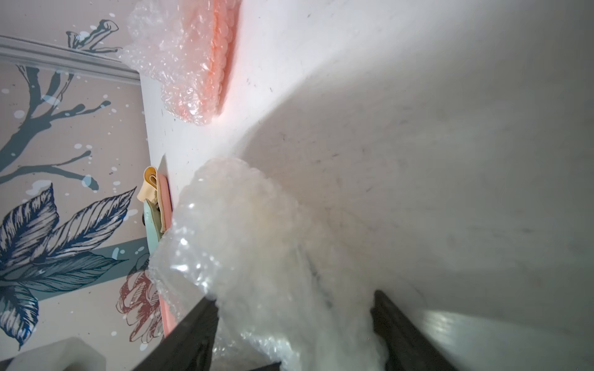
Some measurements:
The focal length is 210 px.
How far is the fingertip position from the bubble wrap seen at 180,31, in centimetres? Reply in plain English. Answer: Distance from the fingertips to the bubble wrap seen at 180,31: 19.2 cm.
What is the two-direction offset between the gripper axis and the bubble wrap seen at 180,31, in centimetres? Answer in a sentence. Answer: You'd move 8.9 cm left and 11.4 cm up.
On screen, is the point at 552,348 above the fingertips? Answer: No.
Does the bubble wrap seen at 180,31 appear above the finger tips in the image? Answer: Yes.
